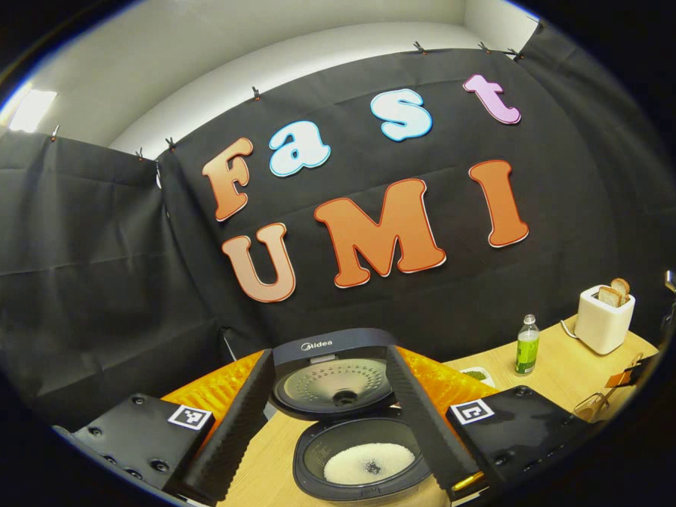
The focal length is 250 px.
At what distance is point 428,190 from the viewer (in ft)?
2.304

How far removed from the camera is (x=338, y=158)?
30.78 inches

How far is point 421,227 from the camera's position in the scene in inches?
28.27

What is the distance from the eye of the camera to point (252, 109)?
0.884 meters

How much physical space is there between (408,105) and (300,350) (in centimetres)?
90.4

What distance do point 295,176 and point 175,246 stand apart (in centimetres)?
69.7

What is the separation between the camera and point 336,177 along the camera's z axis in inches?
30.91

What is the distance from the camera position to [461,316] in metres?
0.711

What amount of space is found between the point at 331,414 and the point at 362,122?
3.092 ft

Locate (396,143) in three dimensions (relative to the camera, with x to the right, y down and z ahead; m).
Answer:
(0.204, -0.419, 0.717)

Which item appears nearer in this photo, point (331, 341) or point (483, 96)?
point (331, 341)

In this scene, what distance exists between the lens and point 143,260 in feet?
2.459

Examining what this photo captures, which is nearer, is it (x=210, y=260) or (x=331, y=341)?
(x=331, y=341)

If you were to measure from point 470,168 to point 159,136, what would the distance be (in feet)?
5.397

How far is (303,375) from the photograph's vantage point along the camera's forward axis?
11.19 inches

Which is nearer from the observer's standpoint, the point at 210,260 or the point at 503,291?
the point at 503,291

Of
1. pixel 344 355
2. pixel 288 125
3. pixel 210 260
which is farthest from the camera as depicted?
pixel 210 260

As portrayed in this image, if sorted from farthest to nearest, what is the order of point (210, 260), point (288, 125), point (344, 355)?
1. point (210, 260)
2. point (288, 125)
3. point (344, 355)

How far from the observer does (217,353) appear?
3.027 feet

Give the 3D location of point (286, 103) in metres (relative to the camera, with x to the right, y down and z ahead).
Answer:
(-0.212, -0.743, 0.841)

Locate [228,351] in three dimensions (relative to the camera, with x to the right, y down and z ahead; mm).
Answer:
(-526, 550, 1000)

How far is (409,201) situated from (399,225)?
3.66 inches

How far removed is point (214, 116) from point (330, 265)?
1076 mm
